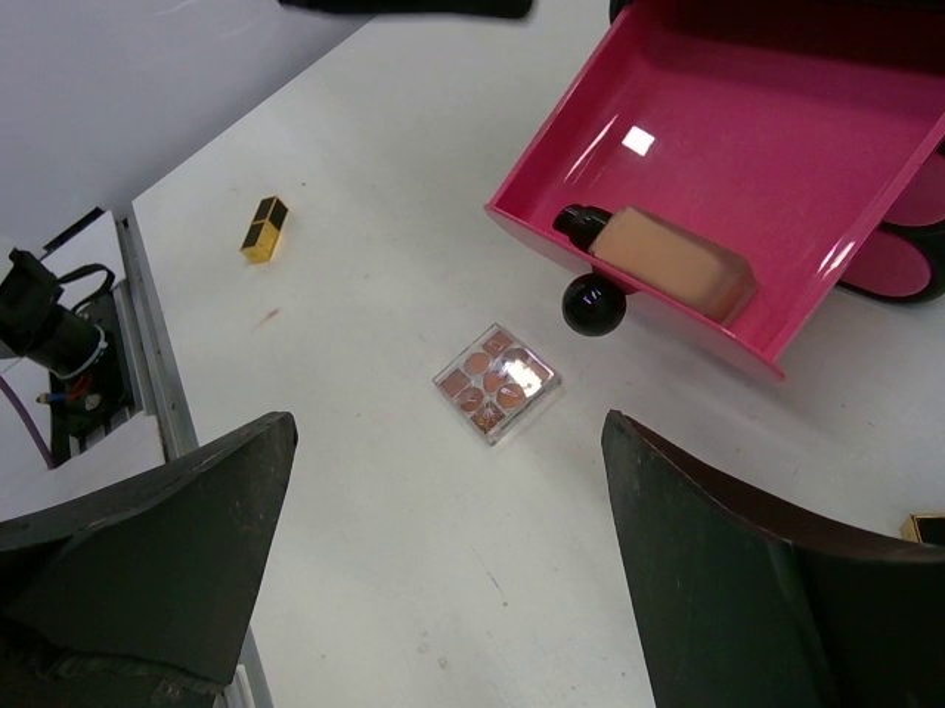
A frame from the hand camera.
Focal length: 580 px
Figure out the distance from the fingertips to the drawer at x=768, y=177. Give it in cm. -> 21.6 centimeters.
